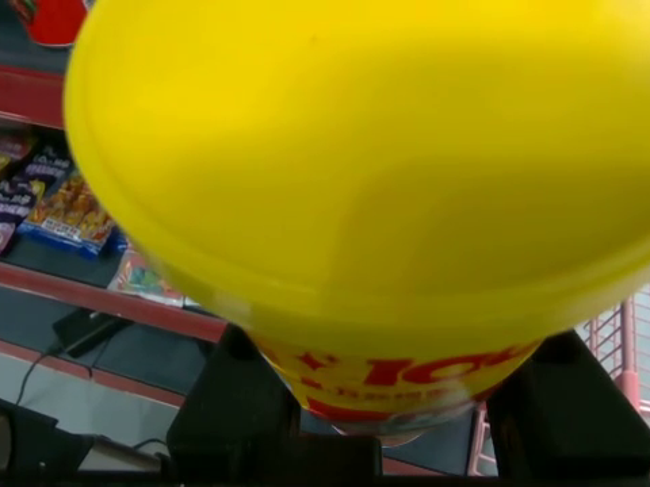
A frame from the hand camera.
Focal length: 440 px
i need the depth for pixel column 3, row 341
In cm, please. Roughly 114.0 cm from the viewpoint.
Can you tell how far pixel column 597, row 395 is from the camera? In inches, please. 2.9 in or so.
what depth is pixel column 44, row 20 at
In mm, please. I'd estimate 326 mm.
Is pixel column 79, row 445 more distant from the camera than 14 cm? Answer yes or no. Yes.
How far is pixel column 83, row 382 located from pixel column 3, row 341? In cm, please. Around 22.0 cm, point to point.
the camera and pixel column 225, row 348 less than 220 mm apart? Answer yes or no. Yes.
